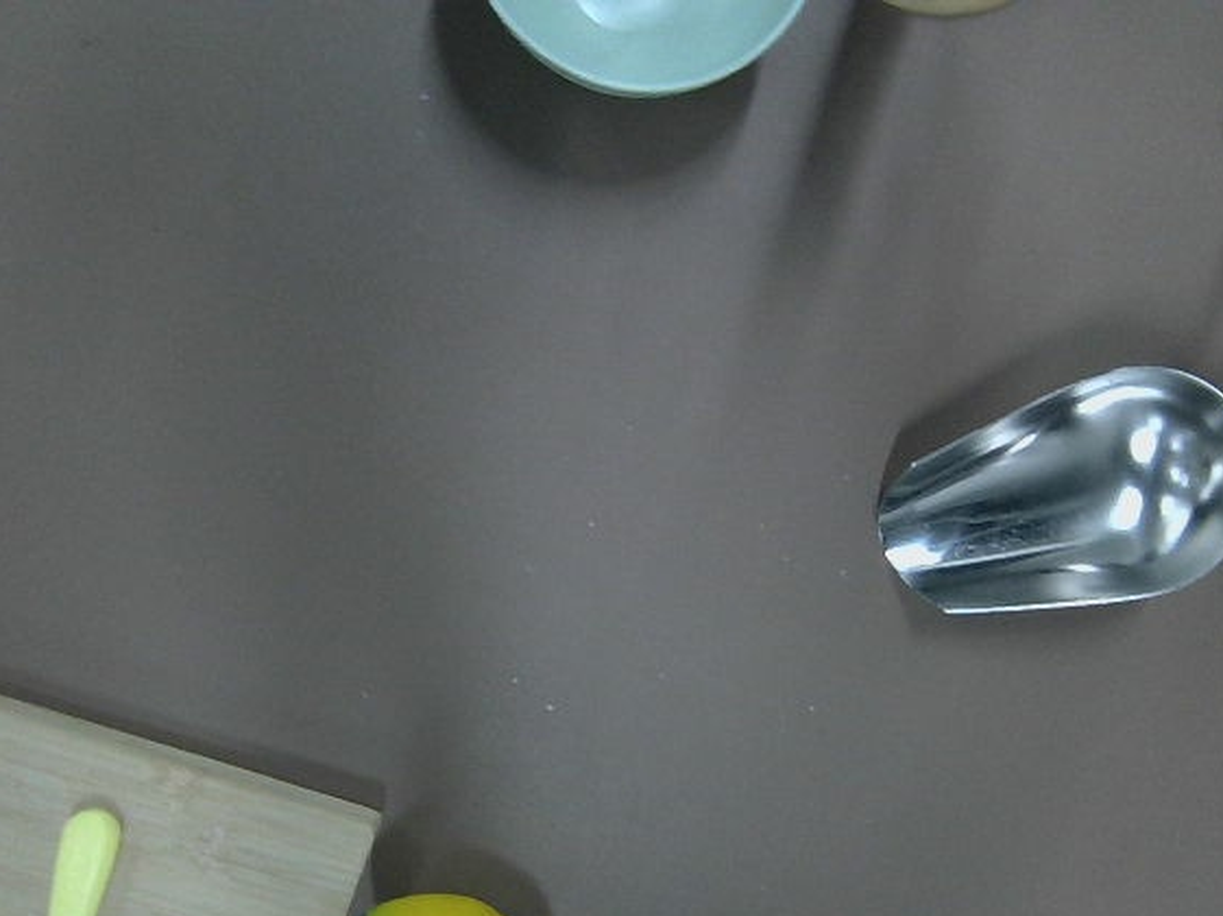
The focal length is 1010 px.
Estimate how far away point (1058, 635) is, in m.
0.46
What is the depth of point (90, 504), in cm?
41.4
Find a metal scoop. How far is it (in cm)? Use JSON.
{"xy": [1108, 491], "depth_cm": 43.3}
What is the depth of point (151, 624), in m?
0.42
